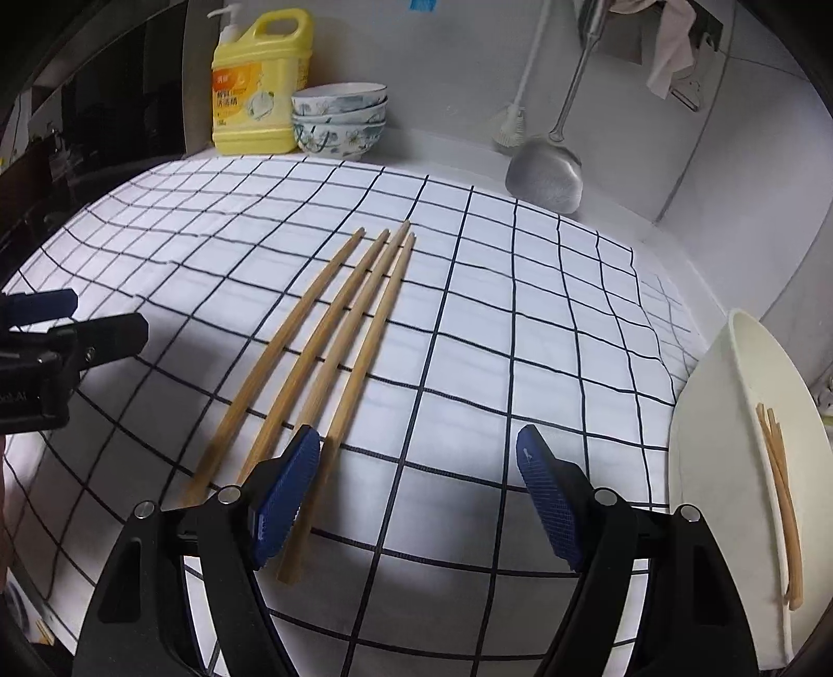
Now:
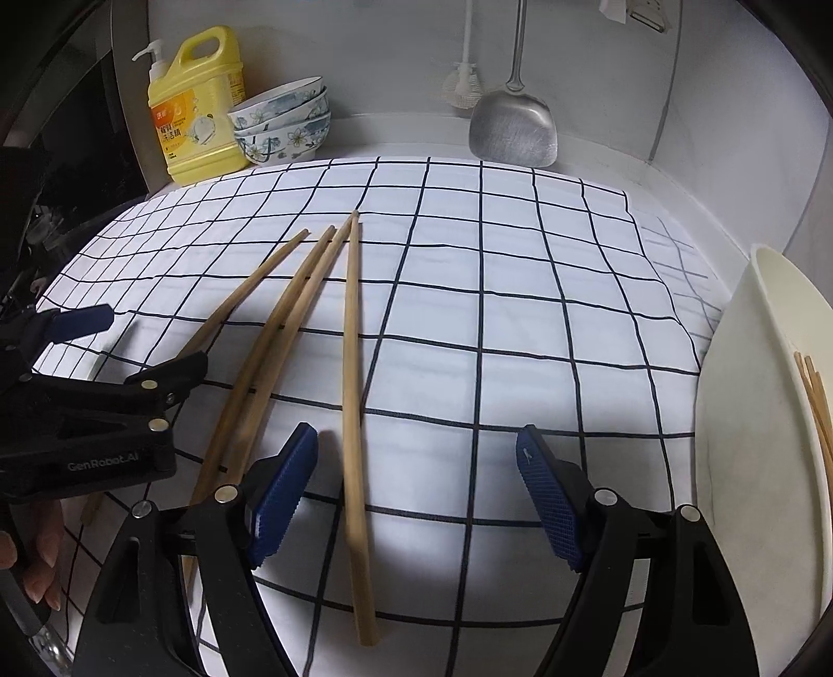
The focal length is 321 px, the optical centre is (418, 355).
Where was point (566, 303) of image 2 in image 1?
[578, 333]
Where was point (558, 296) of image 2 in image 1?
[572, 326]
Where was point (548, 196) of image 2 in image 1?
[568, 241]
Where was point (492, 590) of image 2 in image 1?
[520, 544]
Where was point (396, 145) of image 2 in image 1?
[439, 165]
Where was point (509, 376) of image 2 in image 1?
[534, 382]
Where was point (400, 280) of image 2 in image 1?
[448, 289]
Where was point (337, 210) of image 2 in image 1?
[389, 216]
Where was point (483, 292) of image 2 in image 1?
[515, 312]
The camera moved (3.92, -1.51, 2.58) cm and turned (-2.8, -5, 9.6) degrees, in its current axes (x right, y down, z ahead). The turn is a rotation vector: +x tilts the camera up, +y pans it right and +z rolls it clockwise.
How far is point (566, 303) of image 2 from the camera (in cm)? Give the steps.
In image 1: (578, 333)
Lens distortion: too large to triangulate
Depth ≈ 16.3 cm
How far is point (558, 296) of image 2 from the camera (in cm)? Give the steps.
In image 1: (572, 326)
Lens distortion: too large to triangulate
Depth ≈ 16.7 cm
